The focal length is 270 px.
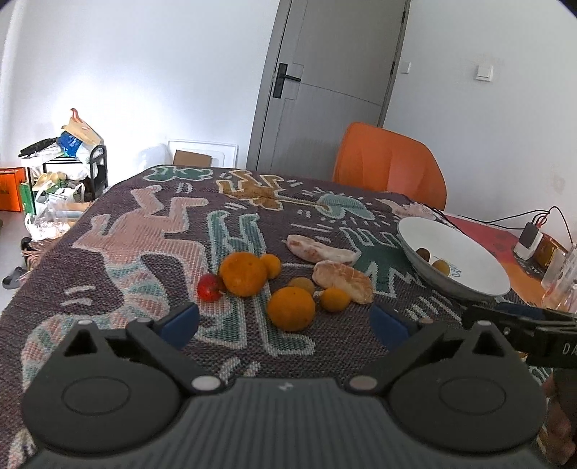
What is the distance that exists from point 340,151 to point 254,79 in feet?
3.417

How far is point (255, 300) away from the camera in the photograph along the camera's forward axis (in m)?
0.238

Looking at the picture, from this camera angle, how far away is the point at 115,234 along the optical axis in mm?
269

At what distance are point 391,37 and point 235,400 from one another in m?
2.092

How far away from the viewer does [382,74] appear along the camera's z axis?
1.506m

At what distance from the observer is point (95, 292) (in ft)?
0.633

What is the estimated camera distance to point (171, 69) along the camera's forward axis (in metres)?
1.301

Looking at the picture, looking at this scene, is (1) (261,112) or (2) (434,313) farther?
(1) (261,112)

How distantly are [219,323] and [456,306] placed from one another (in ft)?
0.911

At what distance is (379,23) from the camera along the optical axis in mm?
1297

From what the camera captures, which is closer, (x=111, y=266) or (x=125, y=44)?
(x=111, y=266)

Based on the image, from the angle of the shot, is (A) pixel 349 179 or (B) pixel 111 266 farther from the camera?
(A) pixel 349 179

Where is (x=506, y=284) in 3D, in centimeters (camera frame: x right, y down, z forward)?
(32.1, 6.2, 28.9)

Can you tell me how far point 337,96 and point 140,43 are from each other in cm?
135.0

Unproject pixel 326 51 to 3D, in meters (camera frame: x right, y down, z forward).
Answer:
(0.262, -1.210, 1.386)

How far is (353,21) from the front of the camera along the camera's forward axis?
1.282 m

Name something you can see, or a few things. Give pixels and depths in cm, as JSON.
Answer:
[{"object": "counter", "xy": [144, 231], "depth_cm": 28.8}, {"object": "oranges", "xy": [291, 308], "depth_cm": 20.4}]

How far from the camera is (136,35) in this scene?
3.644 ft
